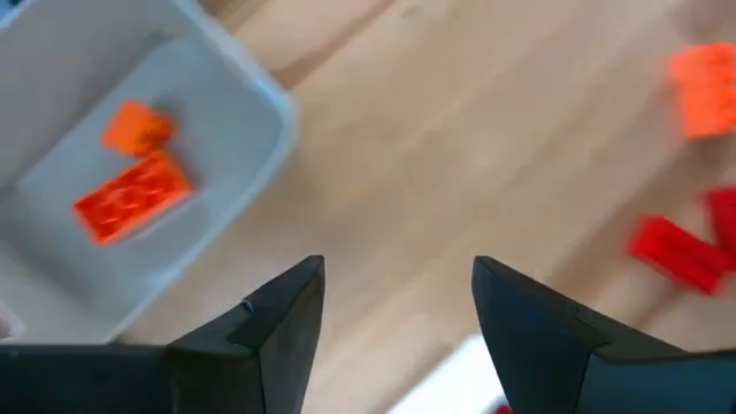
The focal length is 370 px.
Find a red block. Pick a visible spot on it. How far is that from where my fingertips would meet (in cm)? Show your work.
Where the fingertips would meet: pixel (405, 275), depth: about 11.0 cm
Red block: pixel (688, 259), depth: about 26.5 cm
Ahead = object depth - fingertip depth = 26.5 - 11.0 = 15.5 cm
Right of the fingertips: about 21.8 cm
Down from the fingertips: about 1.6 cm
Distance = sqrt(ahead^2 + right^2 + down^2) = sqrt(15.5^2 + 21.8^2 + 1.6^2) = 26.8 cm
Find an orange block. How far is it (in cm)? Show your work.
Pixel: (152, 185)
Edge pixels: (86, 228), (179, 168)
Size in pixels = sqrt((179 - 86)^2 + (228 - 168)^2) = 111 px
Real size: about 6.8 cm
Distance from the camera = focal length * real size / size in pixels = 370 * 6.8 / 111 = 22.7 cm
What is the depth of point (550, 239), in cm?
28.0
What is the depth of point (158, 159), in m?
0.24
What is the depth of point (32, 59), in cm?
20.0
